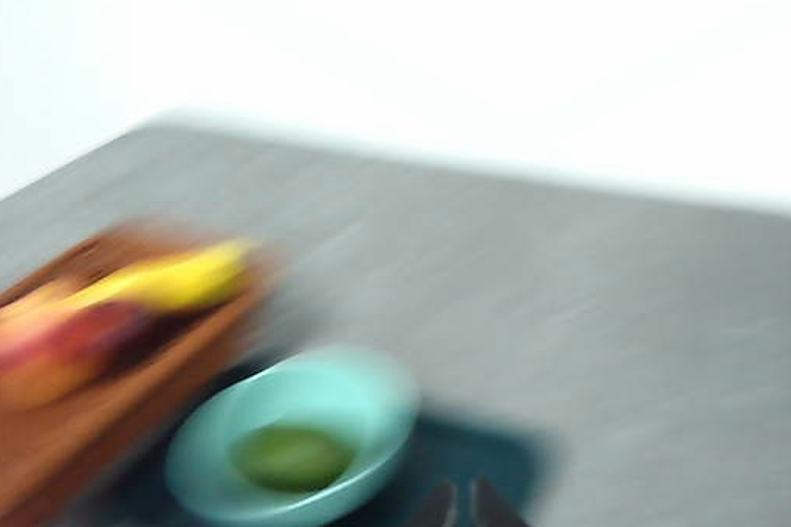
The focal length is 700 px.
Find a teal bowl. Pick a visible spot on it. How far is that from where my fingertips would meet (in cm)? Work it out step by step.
Where the fingertips would meet: at (465, 503), depth ≈ 12.3 cm
Teal bowl: at (352, 392), depth ≈ 46.0 cm
Forward = object depth - fingertip depth = 46.0 - 12.3 = 33.7 cm
Right of the fingertips ≈ -7.2 cm
Down from the fingertips ≈ 0.8 cm
Straight-line distance = √(forward² + right² + down²) = √(33.7² + (-7.2)² + 0.8²) = 34.5 cm
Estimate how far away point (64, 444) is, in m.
0.415
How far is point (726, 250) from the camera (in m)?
0.626
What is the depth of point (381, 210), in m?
0.723
